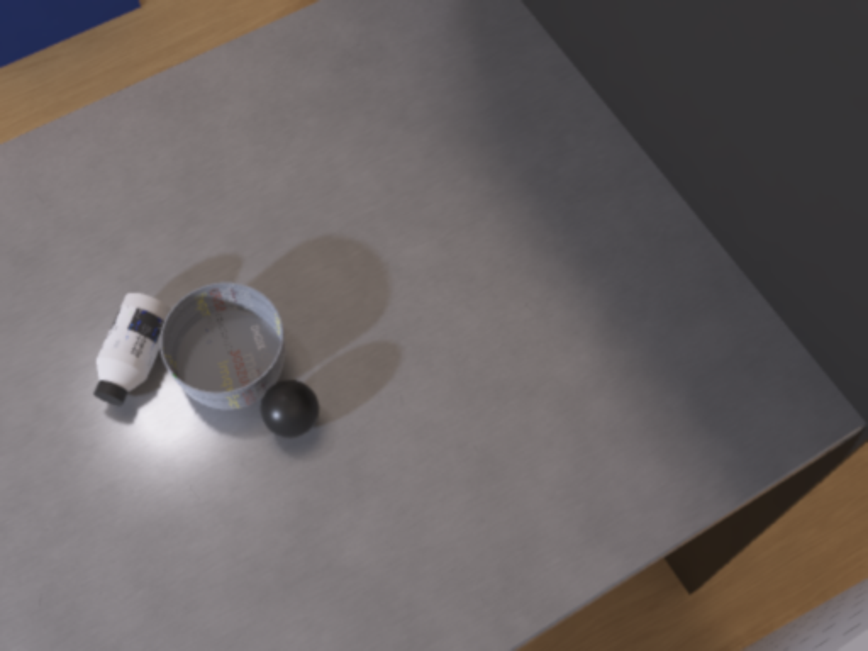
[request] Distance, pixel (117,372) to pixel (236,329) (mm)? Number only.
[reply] 126
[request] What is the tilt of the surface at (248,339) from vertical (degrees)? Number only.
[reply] 90
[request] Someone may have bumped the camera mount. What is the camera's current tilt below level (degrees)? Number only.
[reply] 65
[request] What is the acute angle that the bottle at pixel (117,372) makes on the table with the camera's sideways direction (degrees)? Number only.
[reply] 74
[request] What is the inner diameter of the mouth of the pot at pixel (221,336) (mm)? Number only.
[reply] 115
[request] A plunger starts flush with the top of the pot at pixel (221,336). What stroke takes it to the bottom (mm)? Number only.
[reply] 51
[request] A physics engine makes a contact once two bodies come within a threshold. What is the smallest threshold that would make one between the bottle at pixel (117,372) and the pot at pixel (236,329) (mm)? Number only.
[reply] 9
